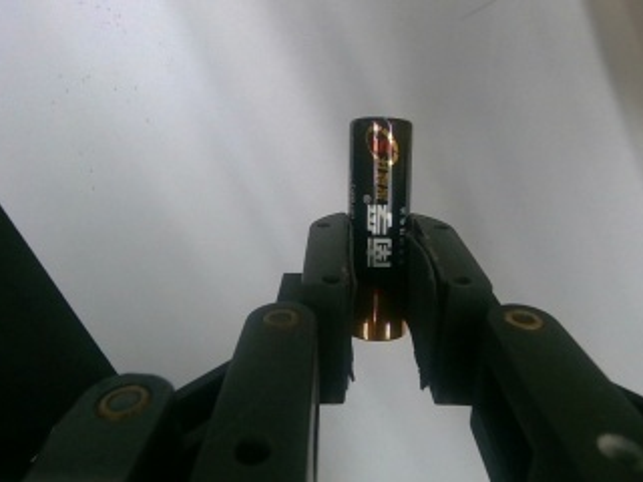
Prompt: Camera-to-surface at column 205, row 163 range?
a: 11.5 cm
b: 18.9 cm
c: 7.0 cm
d: 4.2 cm
Response: b

Prompt: Please report the distance between the lens and the black battery at column 380, row 189.
a: 15.6 cm
b: 10.1 cm
Response: b

Prompt: Estimate the distance between the camera and the surface at column 300, row 45.
a: 8.5 cm
b: 18.0 cm
c: 12.4 cm
Response: b

Prompt: Tell me: the surface at column 531, row 203 or the surface at column 278, row 372, which is nearer the camera?
a: the surface at column 278, row 372
b: the surface at column 531, row 203
Response: a

Prompt: please estimate depth for the surface at column 547, row 364
a: 6.0 cm
b: 9.4 cm
Response: a

